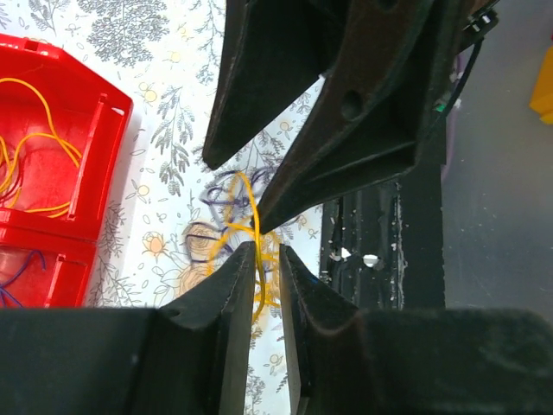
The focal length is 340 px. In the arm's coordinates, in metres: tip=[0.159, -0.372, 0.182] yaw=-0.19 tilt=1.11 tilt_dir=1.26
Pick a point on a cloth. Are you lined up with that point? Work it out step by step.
Cloth: at (156, 47)
Going straight down, the gripper lands at: (223, 269)
Offset right in the picture: about -0.073 m
Offset up in the picture: about 0.205 m
Picture right, in the arm's axes = (cos(yaw), sin(yaw)) = (cos(-0.19), sin(-0.19)) = (0.982, -0.189)
Picture up, in the arm's axes = (-sin(yaw), cos(yaw)) = (0.189, 0.982)
Move = offset right * picture right + offset up * picture up = -0.073 * (0.982, -0.189) + 0.205 * (0.189, 0.982) = (-0.033, 0.215) m
Target = tip + move = (0.159, -0.372) + (-0.033, 0.215) = (0.126, -0.157) m
Length of the move = sqrt((-0.033)^2 + 0.215^2) = 0.218 m
Lined up (within 0.02 m)? 0.218 >= 0.02, so no
